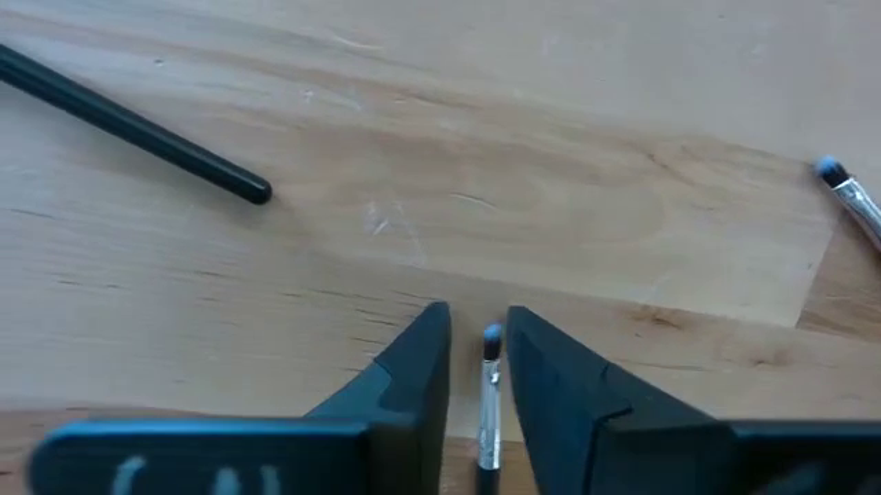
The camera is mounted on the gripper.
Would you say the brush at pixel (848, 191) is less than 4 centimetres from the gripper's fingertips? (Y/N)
N.
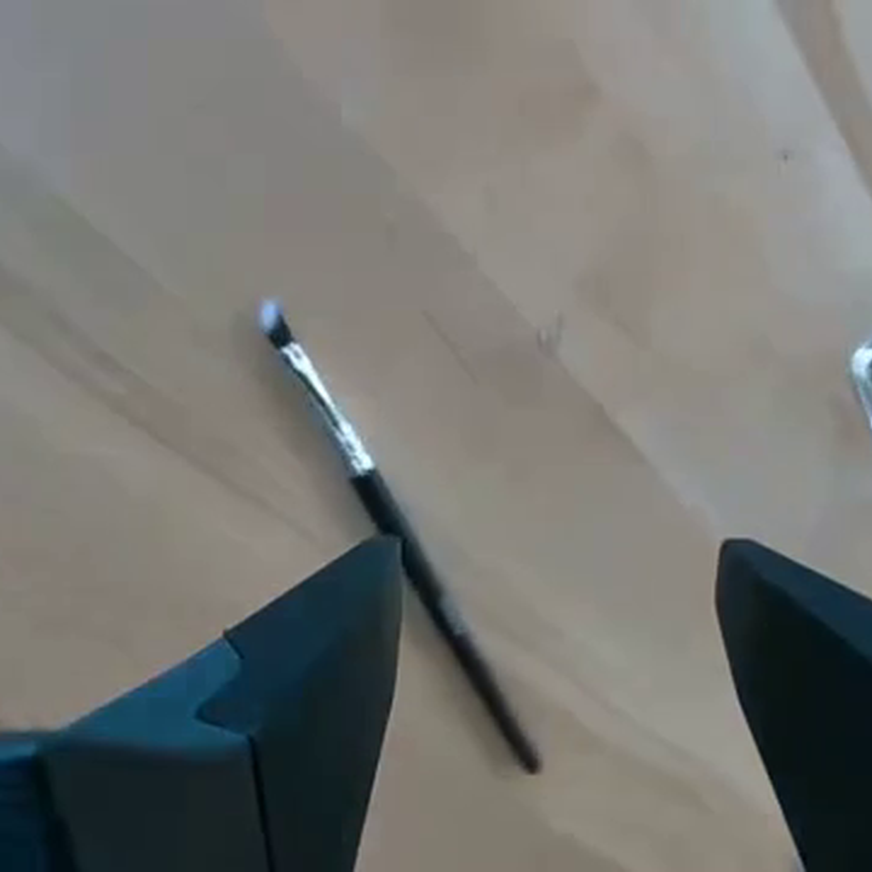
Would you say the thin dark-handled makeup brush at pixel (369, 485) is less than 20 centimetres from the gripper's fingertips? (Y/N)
Y.
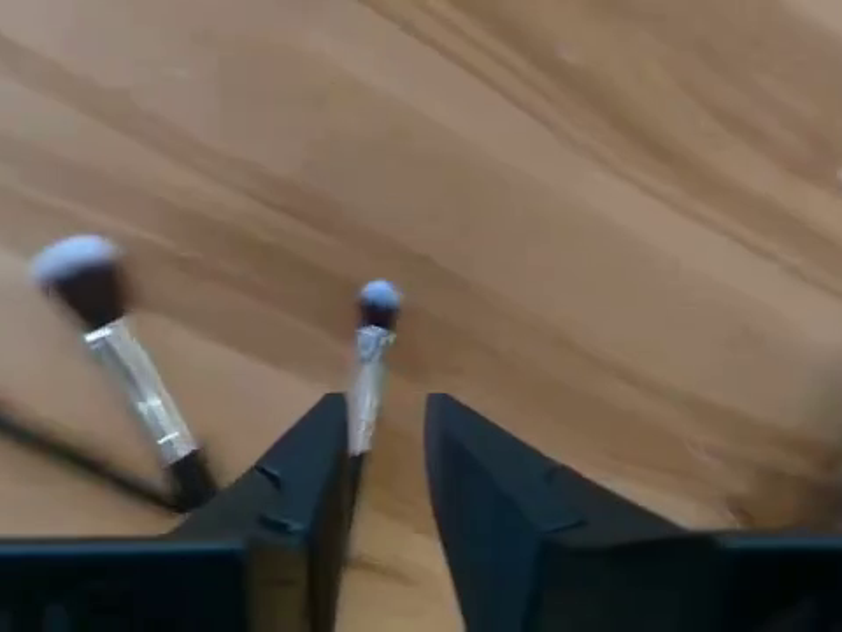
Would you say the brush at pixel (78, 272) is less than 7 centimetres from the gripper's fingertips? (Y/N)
N.
